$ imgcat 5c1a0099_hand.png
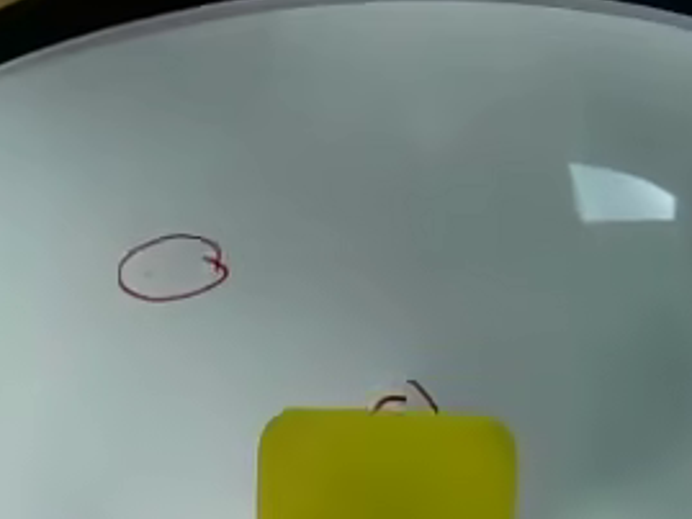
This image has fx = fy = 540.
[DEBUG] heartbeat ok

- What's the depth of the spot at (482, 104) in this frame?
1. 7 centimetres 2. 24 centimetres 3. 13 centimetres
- 2. 24 centimetres
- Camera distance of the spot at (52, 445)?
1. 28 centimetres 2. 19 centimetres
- 2. 19 centimetres
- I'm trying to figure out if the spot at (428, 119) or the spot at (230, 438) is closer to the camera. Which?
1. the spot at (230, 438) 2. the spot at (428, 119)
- 1. the spot at (230, 438)
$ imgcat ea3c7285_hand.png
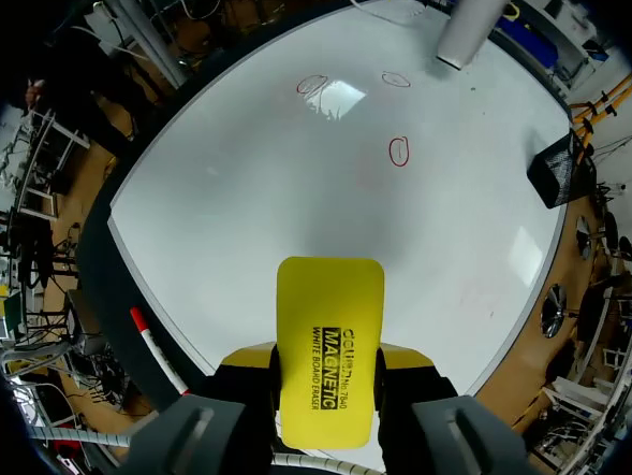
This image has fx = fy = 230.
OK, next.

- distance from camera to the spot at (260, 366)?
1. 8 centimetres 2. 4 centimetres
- 1. 8 centimetres
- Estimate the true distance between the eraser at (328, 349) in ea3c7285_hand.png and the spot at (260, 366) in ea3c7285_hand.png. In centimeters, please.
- 3 centimetres
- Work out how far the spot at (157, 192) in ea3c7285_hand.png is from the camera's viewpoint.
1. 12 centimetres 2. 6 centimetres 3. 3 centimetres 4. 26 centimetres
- 4. 26 centimetres
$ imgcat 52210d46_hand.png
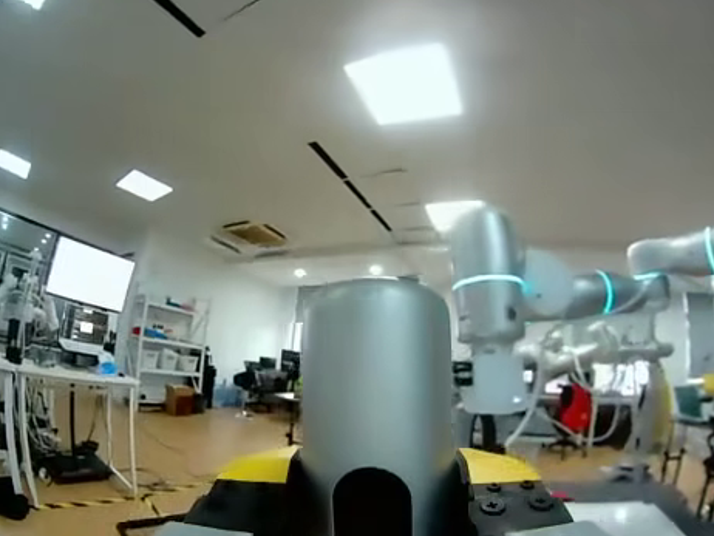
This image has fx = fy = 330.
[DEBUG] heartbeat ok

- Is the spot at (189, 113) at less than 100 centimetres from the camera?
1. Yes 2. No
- 2. No
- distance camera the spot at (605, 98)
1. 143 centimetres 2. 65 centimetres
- 1. 143 centimetres
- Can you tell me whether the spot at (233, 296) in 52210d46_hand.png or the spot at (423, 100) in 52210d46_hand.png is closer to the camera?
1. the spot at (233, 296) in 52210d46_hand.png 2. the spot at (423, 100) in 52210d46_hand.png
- 2. the spot at (423, 100) in 52210d46_hand.png
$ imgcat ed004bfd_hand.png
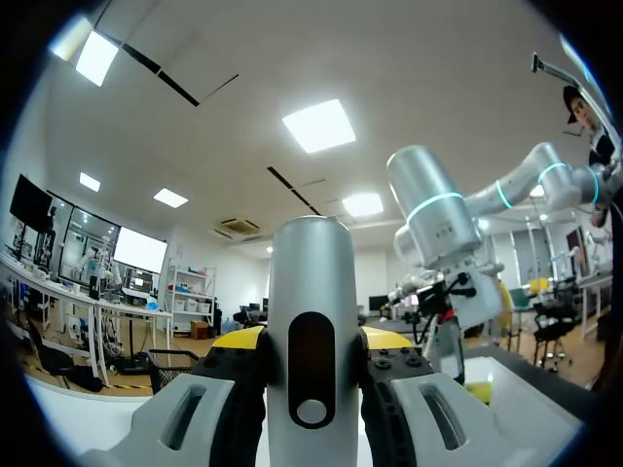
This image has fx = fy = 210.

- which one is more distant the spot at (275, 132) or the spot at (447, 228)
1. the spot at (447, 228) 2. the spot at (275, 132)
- 2. the spot at (275, 132)
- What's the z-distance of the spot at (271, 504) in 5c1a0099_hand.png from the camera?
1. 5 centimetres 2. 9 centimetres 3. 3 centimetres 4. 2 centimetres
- 2. 9 centimetres
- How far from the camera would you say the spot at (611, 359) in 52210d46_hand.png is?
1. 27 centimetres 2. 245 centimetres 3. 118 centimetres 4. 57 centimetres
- 3. 118 centimetres
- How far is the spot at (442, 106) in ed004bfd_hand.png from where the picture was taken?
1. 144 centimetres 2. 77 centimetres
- 1. 144 centimetres
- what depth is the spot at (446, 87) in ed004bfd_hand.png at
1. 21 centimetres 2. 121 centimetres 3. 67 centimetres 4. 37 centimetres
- 2. 121 centimetres
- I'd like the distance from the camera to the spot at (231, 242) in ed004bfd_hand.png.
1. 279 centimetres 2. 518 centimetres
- 2. 518 centimetres
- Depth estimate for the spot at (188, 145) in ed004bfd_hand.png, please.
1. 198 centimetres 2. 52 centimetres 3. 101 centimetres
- 1. 198 centimetres
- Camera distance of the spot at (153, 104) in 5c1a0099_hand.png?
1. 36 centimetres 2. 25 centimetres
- 2. 25 centimetres
